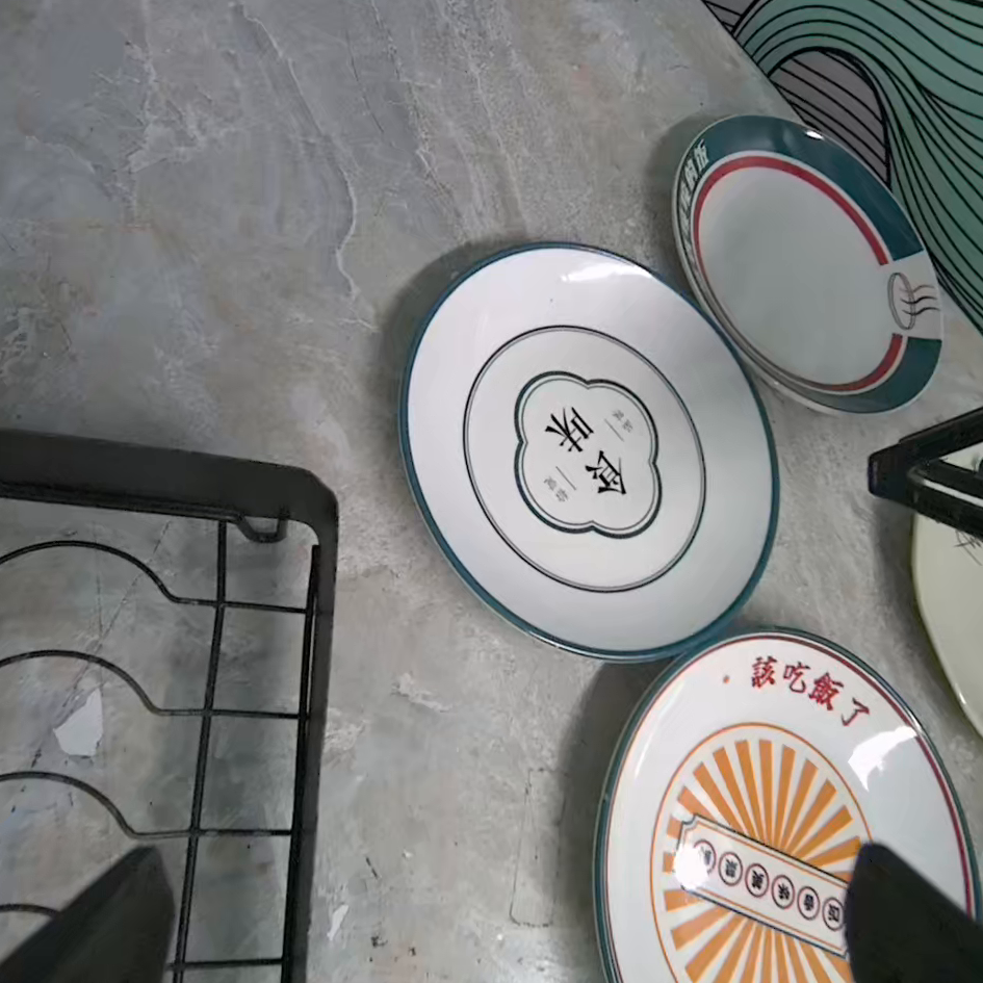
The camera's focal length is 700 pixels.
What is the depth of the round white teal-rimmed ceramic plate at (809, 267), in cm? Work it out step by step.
Real span ~ 20.0 cm
Opposite edges: (700, 133), (916, 393)
Span in the image = sqrt((916 - 700)**2 + (393 - 133)**2) = 338 px
Distance from the camera = focal length * real span / span in the image = 700 * 20.0 / 338 = 41.4 cm
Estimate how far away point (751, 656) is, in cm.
33.2
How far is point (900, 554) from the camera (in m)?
0.41
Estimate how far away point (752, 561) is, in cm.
36.3
